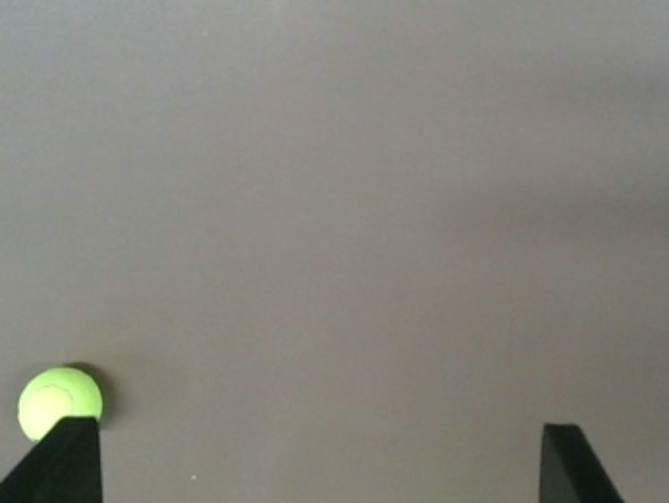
Has the spot at (322,158) got more than 80 centimeters of space between it and the camera? Return a boolean. Answer: False
Say the depth of the spot at (479,274). Report lengths in centimeters. Roughly is fine. Leave out the unit. Answer: 63
Estimate depth: the spot at (407,6). Report lengths in centimeters. Roughly is fine. Leave out the unit. Answer: 56
Which one is less deep in the scene, the spot at (307,174) or the spot at (37,478)? Answer: spot at (37,478)
Depth reading at the spot at (361,411)? Report lengths in centimeters. Roughly is fine. Leave out the unit. Answer: 68
please estimate depth for the spot at (326,340)
Report lengths in centimeters. Roughly is fine. Leave out the unit. Answer: 66
What's the length of the vector from the spot at (407,6) to the spot at (307,174)? Report lengths in centimeters. Roughly is fine. Leave out the unit. Answer: 16
how far apart the spot at (37,478) and the spot at (361,411)
Report lengths in centimeters. Roughly is fine. Leave out the unit. Answer: 56
